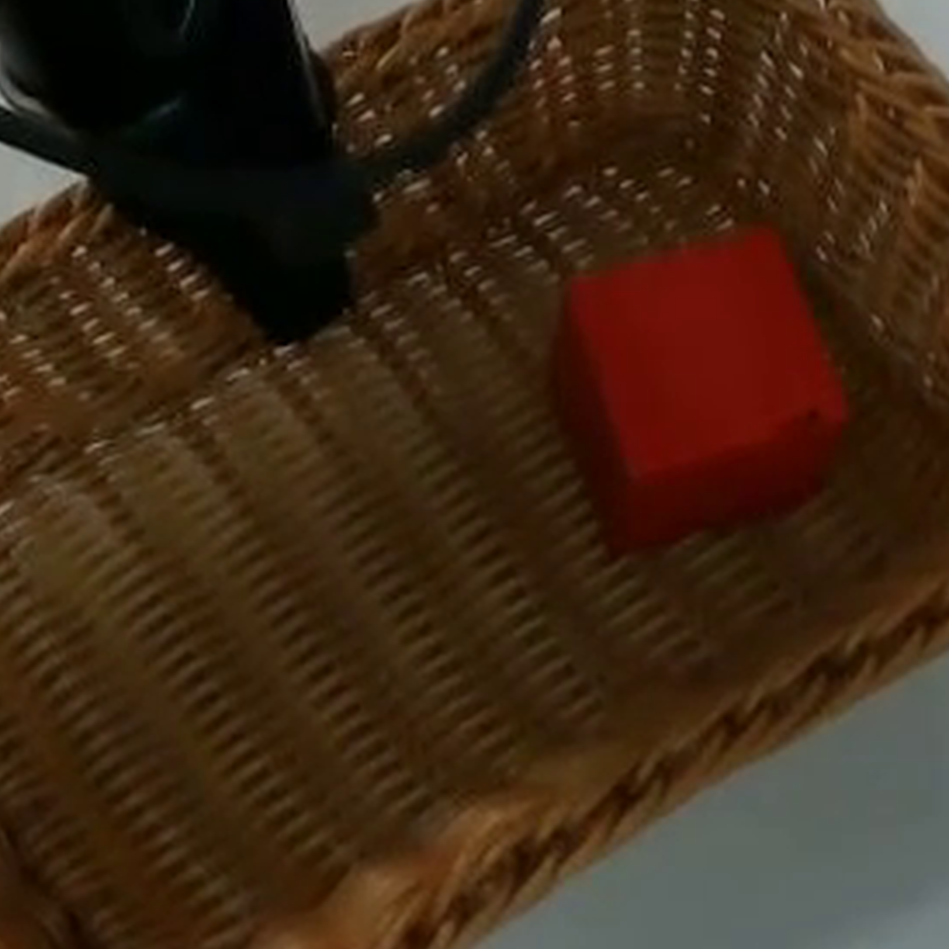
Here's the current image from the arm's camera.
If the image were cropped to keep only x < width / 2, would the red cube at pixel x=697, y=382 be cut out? yes
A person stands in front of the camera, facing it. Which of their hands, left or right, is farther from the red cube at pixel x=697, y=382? right
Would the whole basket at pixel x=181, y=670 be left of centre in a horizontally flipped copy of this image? no
